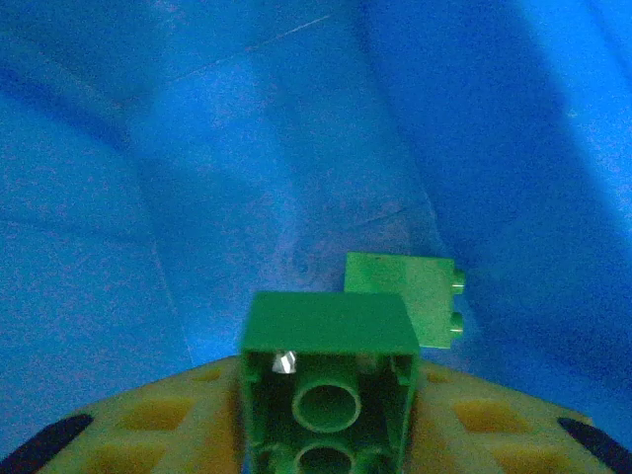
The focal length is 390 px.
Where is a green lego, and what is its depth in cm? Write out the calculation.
Pixel: (334, 419)
Endpoints: (243, 383), (416, 383)
Size in pixels = 416 - 243 = 173 px
Real size ≈ 3.2 cm
Depth = focal length · real size / size in pixels = 390 · 3.2 / 173 = 7.2 cm
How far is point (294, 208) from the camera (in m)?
0.177
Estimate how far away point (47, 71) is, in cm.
14.6
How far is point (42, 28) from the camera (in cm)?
13.6
